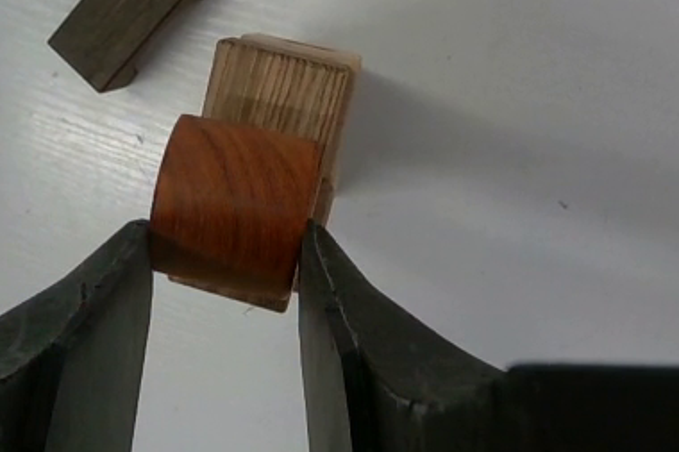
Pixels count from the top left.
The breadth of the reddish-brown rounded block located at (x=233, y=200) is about 0.031 m.
